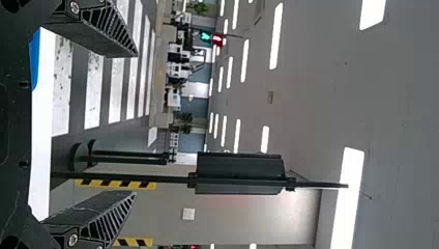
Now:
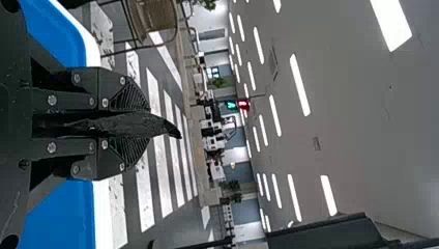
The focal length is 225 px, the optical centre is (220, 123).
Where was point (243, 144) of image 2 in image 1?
[207, 81]
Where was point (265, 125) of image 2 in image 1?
[233, 68]
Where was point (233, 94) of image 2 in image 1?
[211, 27]
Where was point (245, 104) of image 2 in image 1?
[220, 40]
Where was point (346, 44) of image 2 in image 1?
[330, 9]
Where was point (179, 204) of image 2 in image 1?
[128, 117]
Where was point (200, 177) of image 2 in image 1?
[155, 99]
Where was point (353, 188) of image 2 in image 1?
[285, 141]
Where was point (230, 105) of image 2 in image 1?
[204, 36]
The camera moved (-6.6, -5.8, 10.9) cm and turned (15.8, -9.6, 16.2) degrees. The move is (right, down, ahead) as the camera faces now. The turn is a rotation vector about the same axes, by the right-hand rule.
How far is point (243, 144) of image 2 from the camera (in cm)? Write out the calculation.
In image 1: (207, 81)
Lens distortion: small
Without the rotation = (207, 81) rotated by (-15.8, 9.6, -16.2) degrees = (242, 143)
Disparity in x = 242 − 243 = -1 px, too small to triangulate
Depth ≈ 1066.8 cm
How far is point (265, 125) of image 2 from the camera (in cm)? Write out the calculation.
In image 1: (233, 68)
Lens distortion: small
Without the rotation = (233, 68) rotated by (-15.8, 9.6, -16.2) degrees = (263, 123)
Disparity in x = 263 − 265 = -2 px, too small to triangulate
Depth ≈ 792.5 cm
